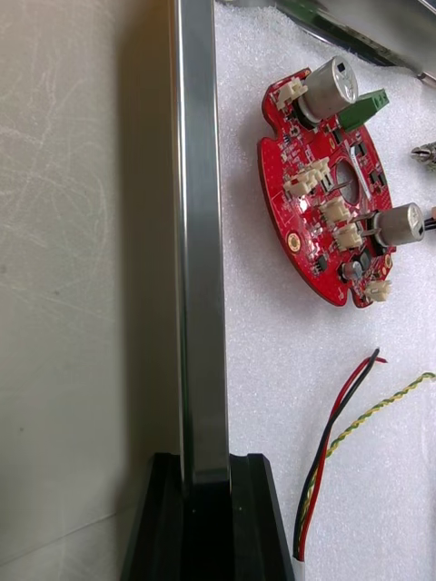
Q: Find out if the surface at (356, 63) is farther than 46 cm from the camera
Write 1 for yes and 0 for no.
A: 0
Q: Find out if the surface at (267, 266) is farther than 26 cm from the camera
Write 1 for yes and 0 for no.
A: 0
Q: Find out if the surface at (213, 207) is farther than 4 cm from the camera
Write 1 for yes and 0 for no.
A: 1
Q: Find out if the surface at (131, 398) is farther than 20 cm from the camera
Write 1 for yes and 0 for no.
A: 0
